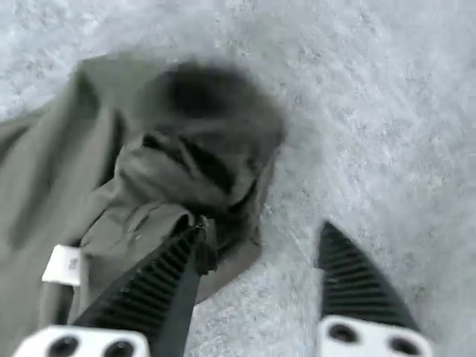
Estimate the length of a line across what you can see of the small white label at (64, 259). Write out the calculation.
True size: about 1.8 cm
Opposite edges: (61, 283), (66, 246)
Size in the image = sqrt((66 - 61)^2 + (283 - 246)^2) = 37 px
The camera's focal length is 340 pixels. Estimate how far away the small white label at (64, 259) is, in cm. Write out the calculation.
Depth = focal length * true size / size in the image = 340 * 1.8 / 37 = 16.5 cm
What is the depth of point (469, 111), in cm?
21.7
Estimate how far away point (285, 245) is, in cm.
20.0
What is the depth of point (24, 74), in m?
0.185
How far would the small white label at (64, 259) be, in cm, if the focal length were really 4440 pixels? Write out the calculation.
Depth = focal length * true size / size in the image = 4440 * 1.8 / 37 = 216.0 cm
